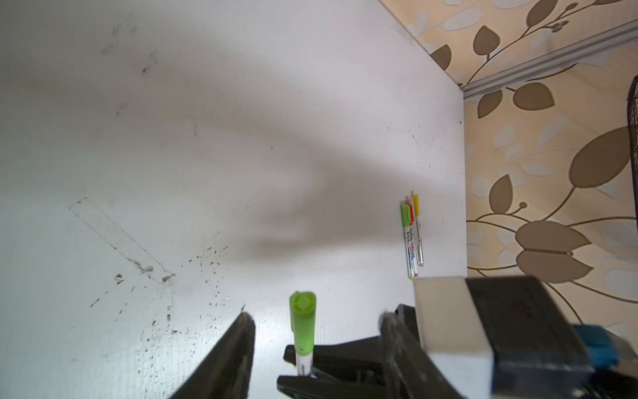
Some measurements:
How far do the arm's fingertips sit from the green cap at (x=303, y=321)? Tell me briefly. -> Distance from the claw tips to the green cap at (x=303, y=321) is estimated at 0.8 centimetres.
